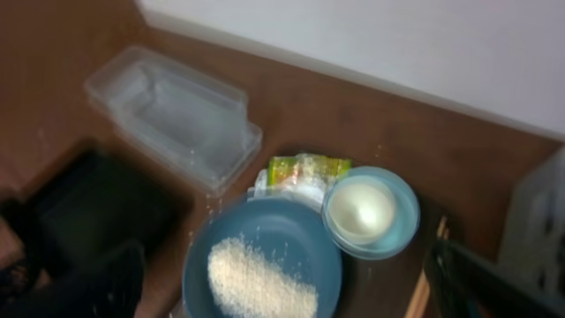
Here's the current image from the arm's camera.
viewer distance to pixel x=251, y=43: 0.694 m.
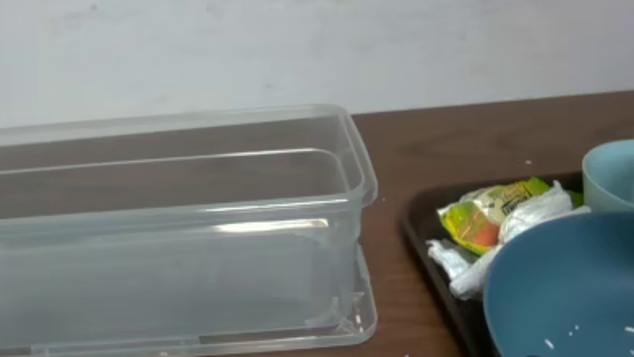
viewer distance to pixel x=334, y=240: 0.287 m.
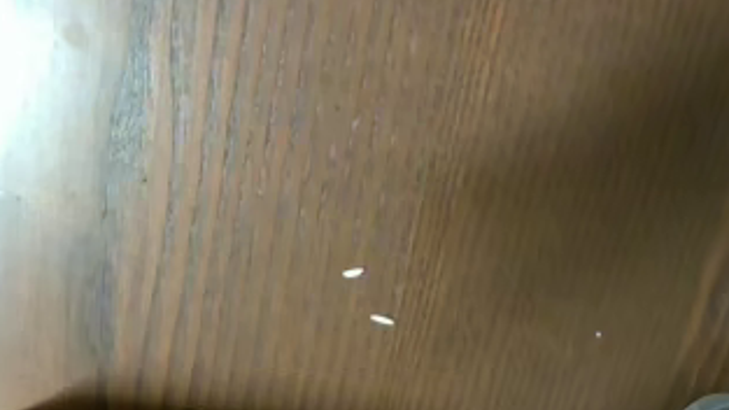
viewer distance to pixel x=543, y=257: 0.245 m.
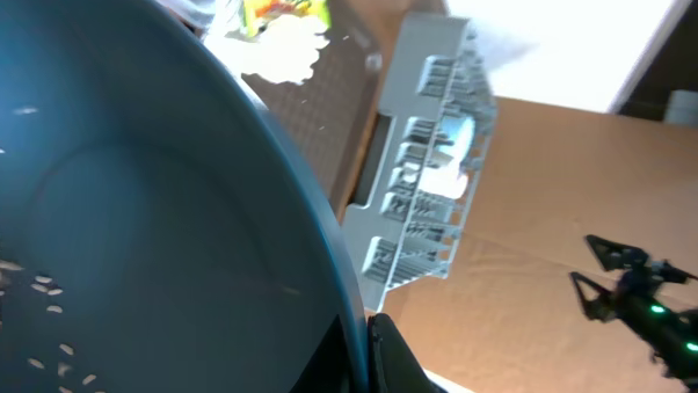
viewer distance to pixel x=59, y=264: 0.150 m.
